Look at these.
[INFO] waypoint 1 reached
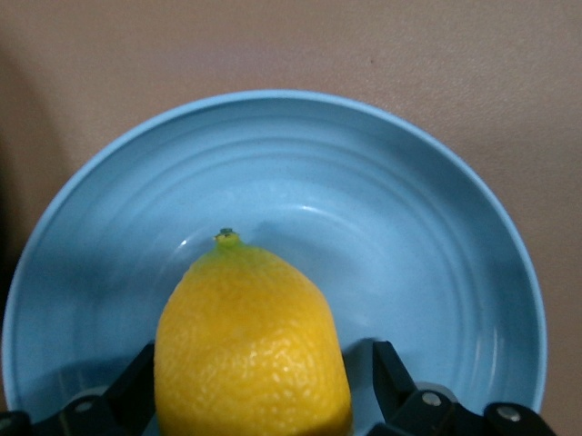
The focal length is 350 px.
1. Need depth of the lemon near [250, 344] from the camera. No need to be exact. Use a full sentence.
From the lens, the lemon near [250, 344] is about 0.09 metres away.
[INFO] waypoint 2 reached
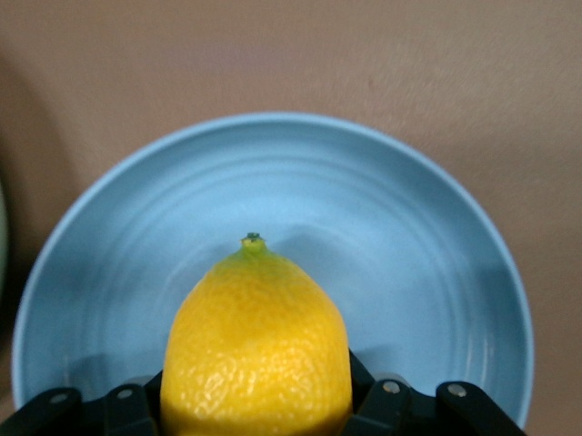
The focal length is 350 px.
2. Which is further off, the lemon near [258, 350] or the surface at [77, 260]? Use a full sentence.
Of the pair the lemon near [258, 350] and the surface at [77, 260], the one farther out is the surface at [77, 260].
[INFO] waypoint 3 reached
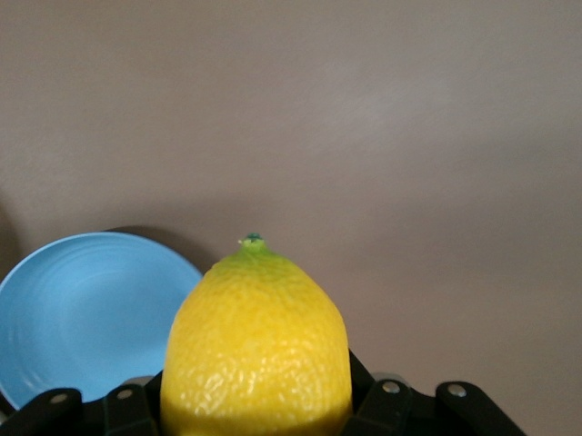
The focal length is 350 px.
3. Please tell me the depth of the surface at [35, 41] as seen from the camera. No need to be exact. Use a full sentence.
The camera sees the surface at [35, 41] at a depth of 0.28 metres.
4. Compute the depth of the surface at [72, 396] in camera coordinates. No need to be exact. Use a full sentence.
The z-distance from the camera to the surface at [72, 396] is 0.10 metres.
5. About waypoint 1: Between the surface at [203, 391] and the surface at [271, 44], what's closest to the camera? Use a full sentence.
Of the surface at [203, 391] and the surface at [271, 44], the lower depth value goes to the surface at [203, 391].
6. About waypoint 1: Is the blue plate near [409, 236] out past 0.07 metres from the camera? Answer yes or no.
yes
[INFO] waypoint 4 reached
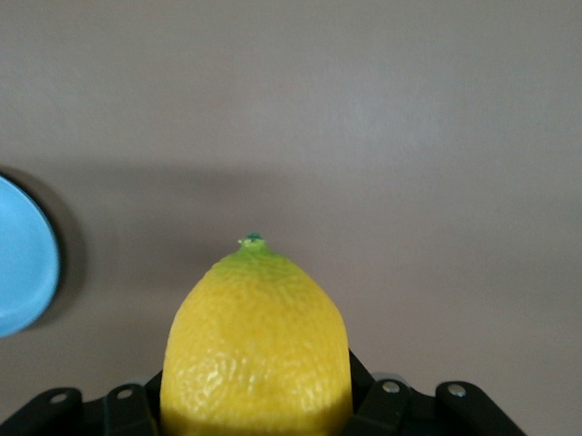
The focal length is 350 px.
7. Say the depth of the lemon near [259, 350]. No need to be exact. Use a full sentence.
From where the picture was taken, the lemon near [259, 350] is about 0.09 metres away.
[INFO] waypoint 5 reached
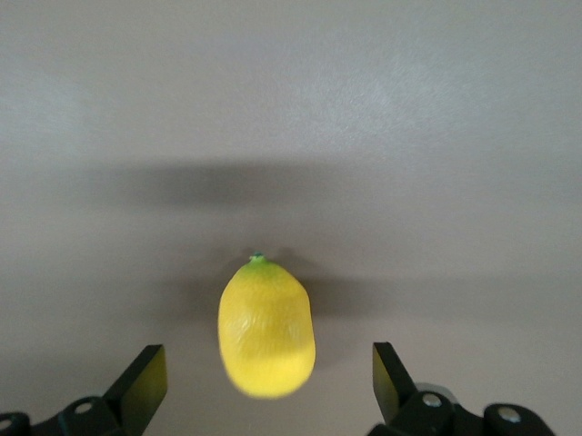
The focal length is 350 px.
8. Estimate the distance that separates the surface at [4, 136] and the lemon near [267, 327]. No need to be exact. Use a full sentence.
Measured point to point, the surface at [4, 136] and the lemon near [267, 327] are 0.22 metres apart.
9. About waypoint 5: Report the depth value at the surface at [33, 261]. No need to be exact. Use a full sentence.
From the look of it, the surface at [33, 261] is 0.26 metres from the camera.
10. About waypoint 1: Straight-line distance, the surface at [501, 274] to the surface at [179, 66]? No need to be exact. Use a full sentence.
The distance of the surface at [501, 274] from the surface at [179, 66] is about 0.15 metres.
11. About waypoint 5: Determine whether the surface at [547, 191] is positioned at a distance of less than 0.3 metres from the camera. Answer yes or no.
yes
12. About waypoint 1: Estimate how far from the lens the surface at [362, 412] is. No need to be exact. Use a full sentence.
From the lens, the surface at [362, 412] is about 0.14 metres away.
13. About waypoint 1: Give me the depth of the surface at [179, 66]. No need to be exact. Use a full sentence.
The z-distance from the camera to the surface at [179, 66] is 0.14 metres.
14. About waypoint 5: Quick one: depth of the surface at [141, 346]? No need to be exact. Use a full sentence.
The camera is separated from the surface at [141, 346] by 0.27 metres.
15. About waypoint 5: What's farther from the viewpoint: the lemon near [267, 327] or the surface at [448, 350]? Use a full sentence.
Given the lemon near [267, 327] and the surface at [448, 350], the farther one from the lens is the surface at [448, 350].
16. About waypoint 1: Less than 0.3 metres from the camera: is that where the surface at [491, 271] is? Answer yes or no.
yes
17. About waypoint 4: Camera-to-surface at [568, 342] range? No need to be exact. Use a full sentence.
The distance between the lens and the surface at [568, 342] is 0.42 metres.
